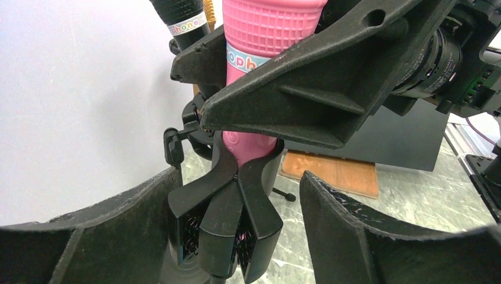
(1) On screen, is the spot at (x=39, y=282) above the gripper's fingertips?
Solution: no
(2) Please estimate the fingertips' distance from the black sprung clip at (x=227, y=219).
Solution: approximately 4.1 centimeters
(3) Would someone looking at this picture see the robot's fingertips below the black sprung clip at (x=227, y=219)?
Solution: no
